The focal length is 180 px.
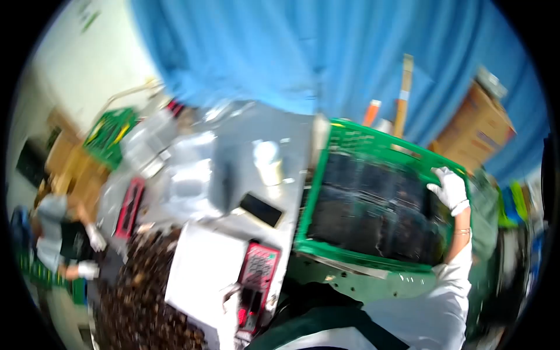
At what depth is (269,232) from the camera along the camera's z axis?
59.3cm

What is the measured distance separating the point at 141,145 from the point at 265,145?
1.915 ft

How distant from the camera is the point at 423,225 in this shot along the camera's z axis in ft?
1.53

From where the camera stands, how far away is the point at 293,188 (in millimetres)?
651

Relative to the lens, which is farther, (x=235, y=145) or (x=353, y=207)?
(x=235, y=145)

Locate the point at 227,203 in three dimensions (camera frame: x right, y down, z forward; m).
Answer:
(-0.194, 0.086, 0.630)

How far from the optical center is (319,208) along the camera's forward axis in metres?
0.52

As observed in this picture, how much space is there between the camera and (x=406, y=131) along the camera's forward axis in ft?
2.60

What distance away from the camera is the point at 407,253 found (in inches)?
16.81

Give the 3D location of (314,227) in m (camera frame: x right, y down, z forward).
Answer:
(0.097, 0.137, 0.499)

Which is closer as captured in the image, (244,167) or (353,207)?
(353,207)

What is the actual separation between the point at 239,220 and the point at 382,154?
58.4 cm

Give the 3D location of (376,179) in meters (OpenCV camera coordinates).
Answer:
(0.326, -0.001, 0.549)

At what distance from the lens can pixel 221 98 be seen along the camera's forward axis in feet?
3.08

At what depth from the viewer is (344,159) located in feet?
2.01

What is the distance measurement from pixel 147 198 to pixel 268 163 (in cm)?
64.1

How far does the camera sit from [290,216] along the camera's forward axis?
59.6 cm

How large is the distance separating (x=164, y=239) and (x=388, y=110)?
121.5cm

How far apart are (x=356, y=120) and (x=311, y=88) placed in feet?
0.95

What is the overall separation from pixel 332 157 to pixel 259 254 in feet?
1.34
